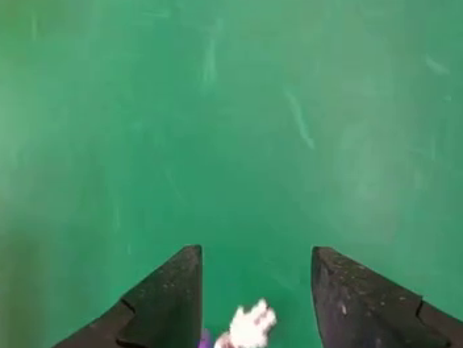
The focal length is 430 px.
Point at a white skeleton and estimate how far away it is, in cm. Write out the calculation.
Location: (246, 338)
Edges: (230, 324), (264, 347)
Span in the image = √((264 − 230)² + (347 − 324)²) = 41 px
Real span ≈ 2.0 cm
Distance = focal length × real span ÷ span in the image = 430 × 2.0 ÷ 41 = 21.0 cm
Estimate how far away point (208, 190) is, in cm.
22.8
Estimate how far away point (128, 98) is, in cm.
23.9
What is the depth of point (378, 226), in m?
0.213
